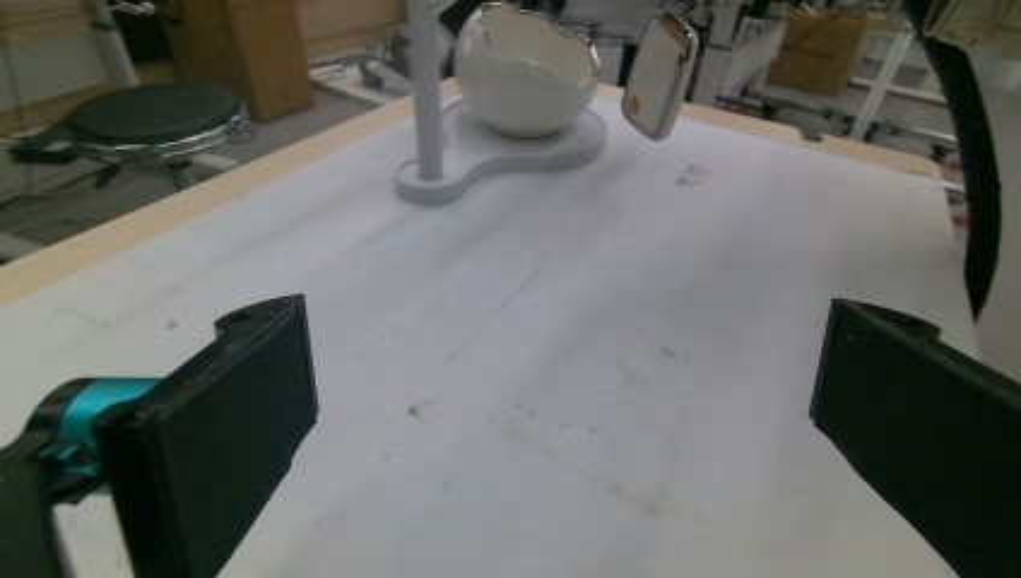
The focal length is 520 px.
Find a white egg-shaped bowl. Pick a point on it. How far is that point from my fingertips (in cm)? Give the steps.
Where the fingertips would meet: pixel (555, 323), depth ≈ 11.4 cm
White egg-shaped bowl: pixel (526, 63), depth ≈ 42.6 cm
Forward = object depth − fingertip depth = 42.6 − 11.4 = 31.2 cm
Right of the fingertips ≈ 0.3 cm
Down from the fingertips ≈ -19.1 cm
Distance = √(forward² + right² + down²) = √(31.2² + 0.3² + (-19.1)²) = 36.6 cm
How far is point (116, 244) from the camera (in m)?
0.38
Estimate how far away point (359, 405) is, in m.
0.26
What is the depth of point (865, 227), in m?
0.42
